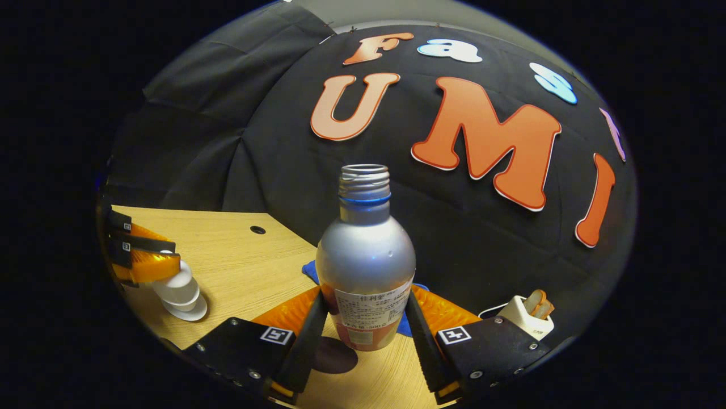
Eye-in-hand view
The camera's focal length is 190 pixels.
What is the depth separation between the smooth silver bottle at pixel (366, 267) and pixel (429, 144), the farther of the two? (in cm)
Something like 30.4 cm.
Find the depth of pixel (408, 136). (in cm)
41.3 cm from the camera.
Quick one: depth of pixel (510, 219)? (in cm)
That's 31.4 cm.
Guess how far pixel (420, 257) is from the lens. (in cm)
Around 43.3 cm.
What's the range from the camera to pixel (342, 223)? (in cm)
Roughly 9.4 cm.
